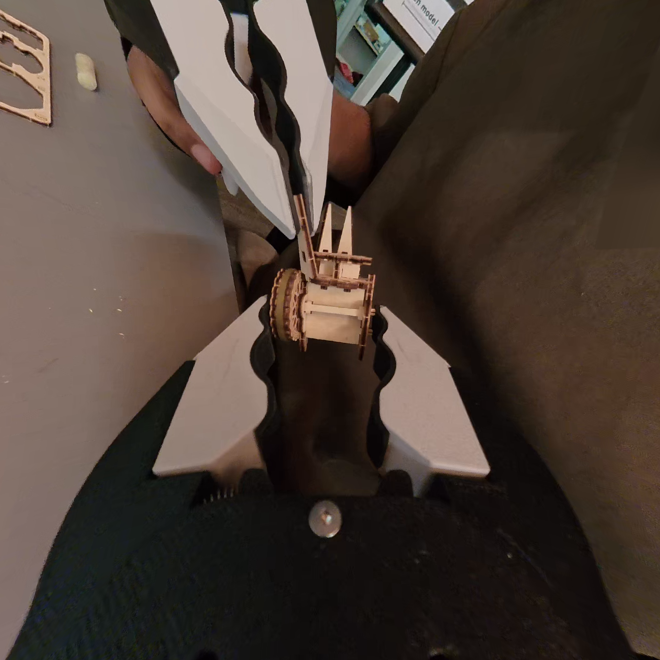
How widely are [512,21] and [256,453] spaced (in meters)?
0.30

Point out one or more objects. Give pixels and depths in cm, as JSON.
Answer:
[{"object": "thin wooden strip", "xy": [304, 237], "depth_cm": 11.0}, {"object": "wooden drum assembly", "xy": [323, 309], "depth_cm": 12.6}, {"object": "grey table", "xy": [107, 250], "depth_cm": 14.9}]

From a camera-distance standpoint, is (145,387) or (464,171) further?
(464,171)

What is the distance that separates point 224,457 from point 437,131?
0.26 m

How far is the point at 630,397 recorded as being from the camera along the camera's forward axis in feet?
0.40

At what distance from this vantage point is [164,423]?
72mm

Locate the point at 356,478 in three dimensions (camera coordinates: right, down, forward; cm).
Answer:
(1.7, 9.2, 17.2)

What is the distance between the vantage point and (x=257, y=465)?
0.231ft

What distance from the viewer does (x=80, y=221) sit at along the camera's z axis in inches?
5.78

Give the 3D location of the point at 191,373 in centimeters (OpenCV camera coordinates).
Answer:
(-4.3, 1.4, 8.7)

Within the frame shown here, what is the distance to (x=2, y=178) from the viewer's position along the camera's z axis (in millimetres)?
132

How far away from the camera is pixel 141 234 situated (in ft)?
0.55

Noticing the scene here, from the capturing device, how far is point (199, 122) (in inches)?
3.94

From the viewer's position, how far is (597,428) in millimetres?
126

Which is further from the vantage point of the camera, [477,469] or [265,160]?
[265,160]

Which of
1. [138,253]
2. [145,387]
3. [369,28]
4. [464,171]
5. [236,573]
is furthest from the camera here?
[369,28]

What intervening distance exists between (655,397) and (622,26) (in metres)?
0.19

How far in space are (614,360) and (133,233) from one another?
259mm
